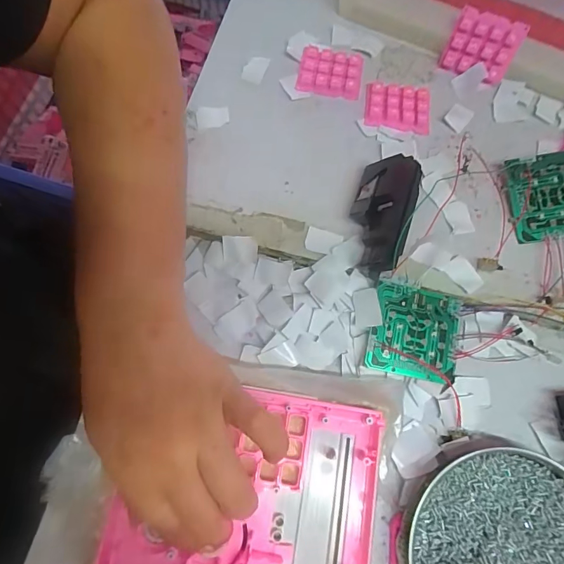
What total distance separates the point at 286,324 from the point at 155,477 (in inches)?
5.67

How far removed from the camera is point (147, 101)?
244 mm

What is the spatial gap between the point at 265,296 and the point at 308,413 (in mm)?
101

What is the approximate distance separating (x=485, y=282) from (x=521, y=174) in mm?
101

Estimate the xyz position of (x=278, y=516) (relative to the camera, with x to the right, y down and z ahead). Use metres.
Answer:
(-0.002, 0.151, 0.262)

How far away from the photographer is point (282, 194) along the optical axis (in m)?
0.347

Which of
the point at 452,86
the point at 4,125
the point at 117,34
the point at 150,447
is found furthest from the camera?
the point at 4,125

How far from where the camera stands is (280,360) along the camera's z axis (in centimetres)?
31.4

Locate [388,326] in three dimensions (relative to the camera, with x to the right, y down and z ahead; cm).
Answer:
(8.1, 3.4, 31.0)

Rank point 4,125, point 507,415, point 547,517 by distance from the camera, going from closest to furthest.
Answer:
point 547,517
point 507,415
point 4,125

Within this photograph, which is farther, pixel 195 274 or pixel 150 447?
pixel 195 274

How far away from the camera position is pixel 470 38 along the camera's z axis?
366 mm

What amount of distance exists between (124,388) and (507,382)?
27.6 centimetres

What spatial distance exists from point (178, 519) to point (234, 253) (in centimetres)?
19.3

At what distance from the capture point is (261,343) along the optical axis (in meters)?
0.318

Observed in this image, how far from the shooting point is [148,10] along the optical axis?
24.8 cm

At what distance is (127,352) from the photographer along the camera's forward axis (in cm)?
22.1

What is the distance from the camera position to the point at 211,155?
364mm

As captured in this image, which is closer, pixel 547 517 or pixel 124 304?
pixel 124 304

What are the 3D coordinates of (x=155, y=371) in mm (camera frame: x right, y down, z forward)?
(-69, 49, 221)

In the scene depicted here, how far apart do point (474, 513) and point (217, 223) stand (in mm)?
284

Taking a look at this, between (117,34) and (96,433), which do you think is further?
(117,34)

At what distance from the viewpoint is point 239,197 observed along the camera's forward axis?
0.344m
